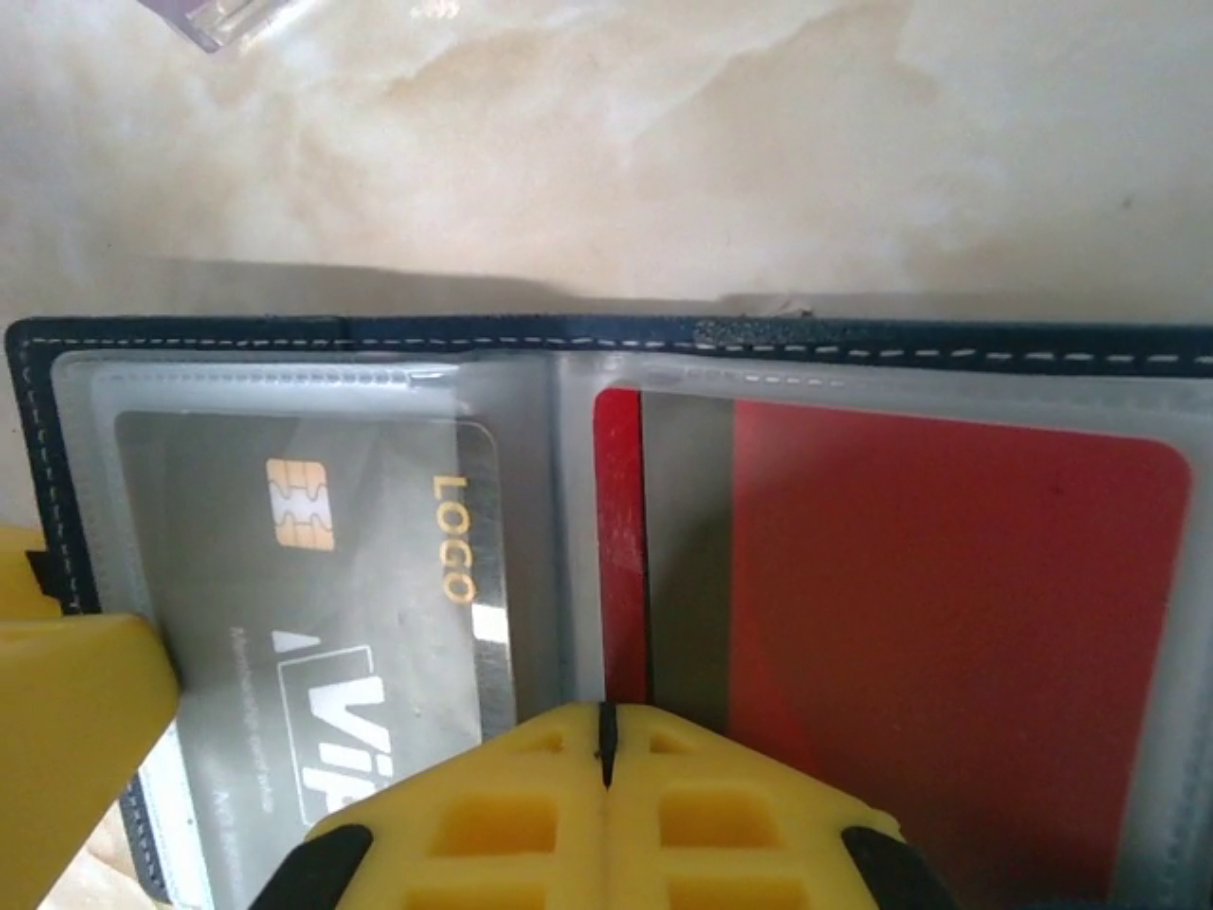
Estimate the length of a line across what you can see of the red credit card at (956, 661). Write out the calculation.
True size ≈ 5.3 cm
Edges: (605, 627), (1149, 680)
Apparent size = √((1149 - 605)² + (680 - 627)²) = 547 px
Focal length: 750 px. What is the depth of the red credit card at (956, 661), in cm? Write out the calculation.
Distance = focal length × true size / apparent size = 750 × 5.3 / 547 = 7.3 cm
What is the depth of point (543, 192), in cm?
8.4
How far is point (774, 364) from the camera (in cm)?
7.4
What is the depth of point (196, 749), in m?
0.106
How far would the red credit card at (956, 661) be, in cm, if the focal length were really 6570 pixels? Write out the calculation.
Distance = focal length × true size / apparent size = 6570 × 5.3 / 547 = 63.7 cm
